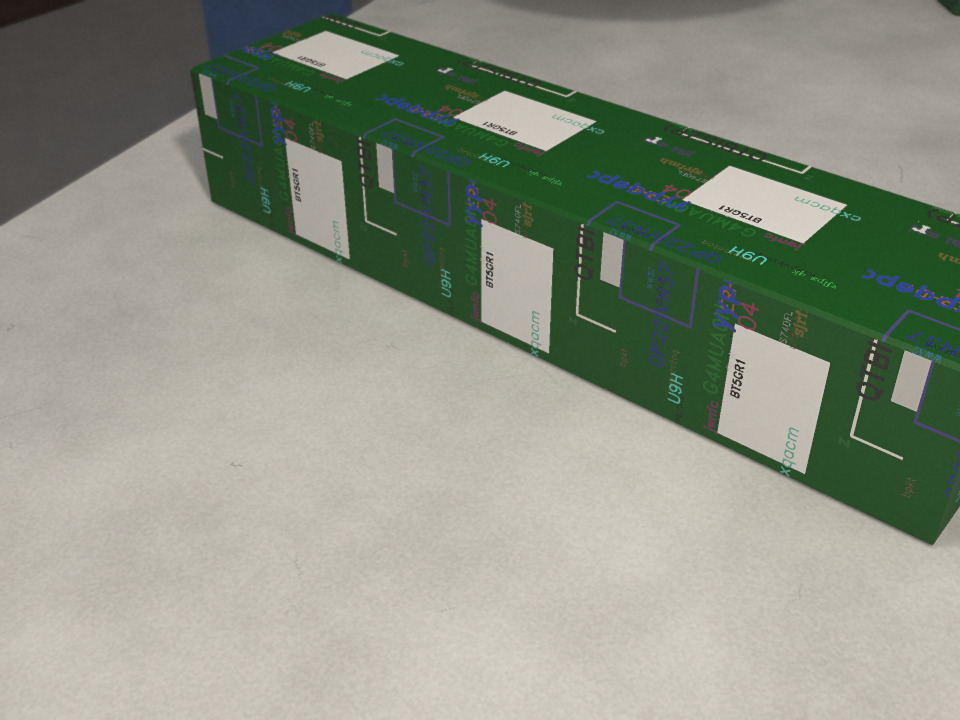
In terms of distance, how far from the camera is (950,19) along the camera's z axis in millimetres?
384

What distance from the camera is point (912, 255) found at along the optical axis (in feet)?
0.645

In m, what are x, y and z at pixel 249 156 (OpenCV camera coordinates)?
(-0.053, -0.047, 0.264)

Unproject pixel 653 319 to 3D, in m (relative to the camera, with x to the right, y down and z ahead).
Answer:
(0.031, -0.007, 0.207)

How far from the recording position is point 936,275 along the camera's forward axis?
0.191 meters

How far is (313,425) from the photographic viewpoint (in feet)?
0.710

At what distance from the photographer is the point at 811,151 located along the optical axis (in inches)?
12.08

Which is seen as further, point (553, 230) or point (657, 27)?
point (657, 27)

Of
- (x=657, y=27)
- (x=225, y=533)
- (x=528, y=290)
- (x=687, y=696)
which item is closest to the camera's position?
(x=687, y=696)

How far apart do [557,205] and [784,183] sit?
4.4 cm

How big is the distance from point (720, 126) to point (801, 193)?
0.111 m

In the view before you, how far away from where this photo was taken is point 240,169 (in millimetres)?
269

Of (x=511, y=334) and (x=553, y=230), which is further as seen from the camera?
(x=511, y=334)

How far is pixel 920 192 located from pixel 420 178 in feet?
0.449

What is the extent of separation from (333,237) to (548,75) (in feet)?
0.394

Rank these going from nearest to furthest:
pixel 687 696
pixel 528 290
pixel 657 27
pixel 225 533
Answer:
1. pixel 687 696
2. pixel 225 533
3. pixel 528 290
4. pixel 657 27

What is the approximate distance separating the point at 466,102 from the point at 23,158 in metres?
2.232

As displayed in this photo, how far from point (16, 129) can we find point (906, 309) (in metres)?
2.457

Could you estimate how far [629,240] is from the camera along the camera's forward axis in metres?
0.202

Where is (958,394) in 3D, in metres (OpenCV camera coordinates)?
(0.073, 0.005, 0.174)

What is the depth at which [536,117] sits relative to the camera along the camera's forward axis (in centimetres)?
24.1

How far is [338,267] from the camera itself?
261 millimetres

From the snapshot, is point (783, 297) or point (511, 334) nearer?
point (783, 297)
